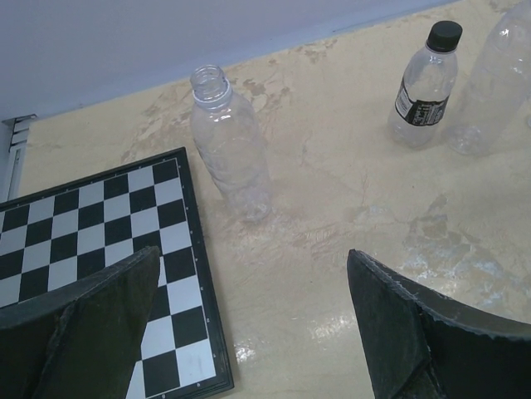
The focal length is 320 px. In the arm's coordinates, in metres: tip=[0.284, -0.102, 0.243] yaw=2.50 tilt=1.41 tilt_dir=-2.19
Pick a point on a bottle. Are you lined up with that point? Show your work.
Bottle: at (226, 130)
Spot straight below the gripper: (292, 339)
Error right in the image ~ -0.039 m
Error up in the image ~ 0.143 m
Image right, in the arm's axes = (cos(yaw), sin(yaw)) = (cos(2.50), sin(2.50)) = (-0.801, 0.598)
Image up, in the arm's axes = (-sin(yaw), cos(yaw)) = (-0.598, -0.801)
Move = error right * image right + error up * image up = -0.039 * (-0.801, 0.598) + 0.143 * (-0.598, -0.801) = (-0.054, -0.138) m
New position = tip + move = (0.284, -0.102) + (-0.054, -0.138) = (0.230, -0.240) m
Length of the move = sqrt((-0.054)**2 + (-0.138)**2) = 0.148 m
Lined up (within 0.02 m)? 0.148 >= 0.02, so no
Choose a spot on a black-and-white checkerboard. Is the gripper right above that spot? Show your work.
Black-and-white checkerboard: at (75, 229)
Spot straight below the gripper: (292, 339)
Error right in the image ~ -0.275 m
Error up in the image ~ 0.137 m
Image right, in the arm's axes = (cos(yaw), sin(yaw)) = (cos(2.50), sin(2.50)) = (-0.801, 0.598)
Image up, in the arm's axes = (-sin(yaw), cos(yaw)) = (-0.598, -0.801)
Move = error right * image right + error up * image up = -0.275 * (-0.801, 0.598) + 0.137 * (-0.598, -0.801) = (0.138, -0.274) m
New position = tip + move = (0.284, -0.102) + (0.138, -0.274) = (0.422, -0.376) m
Length of the move = sqrt(0.138**2 + (-0.274)**2) = 0.307 m
Lined up (within 0.02 m)? 0.307 >= 0.02, so no
